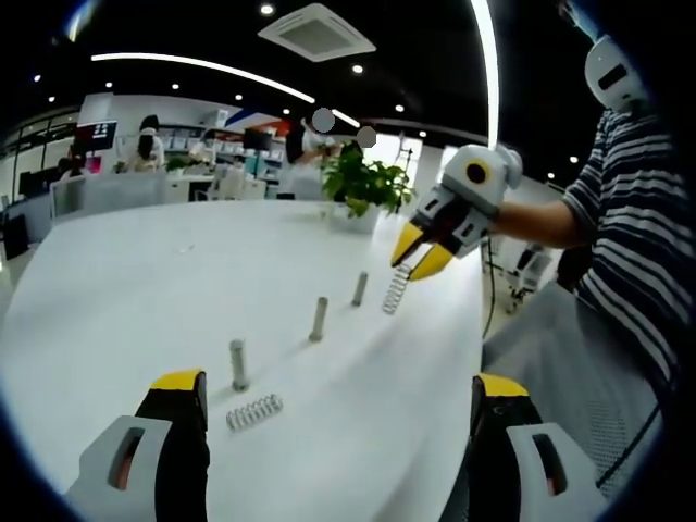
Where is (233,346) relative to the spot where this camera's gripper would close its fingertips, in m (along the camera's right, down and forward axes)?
(-0.091, 0.002, 0.044)

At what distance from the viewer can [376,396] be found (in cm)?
21.1

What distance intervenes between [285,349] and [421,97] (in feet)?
14.82

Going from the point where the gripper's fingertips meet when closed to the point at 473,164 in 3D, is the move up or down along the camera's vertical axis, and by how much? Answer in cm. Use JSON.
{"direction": "up", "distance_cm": 16.9}

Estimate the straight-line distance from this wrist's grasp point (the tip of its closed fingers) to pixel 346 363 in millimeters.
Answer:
143

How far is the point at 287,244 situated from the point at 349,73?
4.11 m

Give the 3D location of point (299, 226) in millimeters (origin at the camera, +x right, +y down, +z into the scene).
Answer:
(-160, -155, 808)

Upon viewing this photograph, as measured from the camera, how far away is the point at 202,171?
2.87m

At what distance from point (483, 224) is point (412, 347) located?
188 mm

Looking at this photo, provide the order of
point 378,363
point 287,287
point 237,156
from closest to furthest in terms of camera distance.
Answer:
point 378,363 < point 287,287 < point 237,156

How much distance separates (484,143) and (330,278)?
504.9 centimetres

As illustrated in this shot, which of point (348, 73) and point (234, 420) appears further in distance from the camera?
point (348, 73)

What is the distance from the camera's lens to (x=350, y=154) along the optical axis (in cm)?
87.7

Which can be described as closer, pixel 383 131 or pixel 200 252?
pixel 200 252

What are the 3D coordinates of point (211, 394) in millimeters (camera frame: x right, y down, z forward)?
(-122, 114, 164)

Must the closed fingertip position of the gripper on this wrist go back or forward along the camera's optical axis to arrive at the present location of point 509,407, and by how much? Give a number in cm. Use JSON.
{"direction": "back", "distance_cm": 5.3}

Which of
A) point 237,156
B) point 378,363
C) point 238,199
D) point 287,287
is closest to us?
point 378,363

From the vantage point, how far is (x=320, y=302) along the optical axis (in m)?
0.26

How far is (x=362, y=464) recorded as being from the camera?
0.14 m

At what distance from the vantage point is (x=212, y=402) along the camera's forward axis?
15.6 centimetres

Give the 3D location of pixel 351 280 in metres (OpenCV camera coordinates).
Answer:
(0.016, 0.021, 0.472)

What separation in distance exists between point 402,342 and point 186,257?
439 mm

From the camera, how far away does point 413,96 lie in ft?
10.35

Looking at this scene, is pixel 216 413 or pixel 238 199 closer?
pixel 216 413

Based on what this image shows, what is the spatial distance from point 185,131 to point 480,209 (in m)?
5.63

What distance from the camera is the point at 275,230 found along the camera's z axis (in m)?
0.72

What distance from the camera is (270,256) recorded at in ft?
1.64
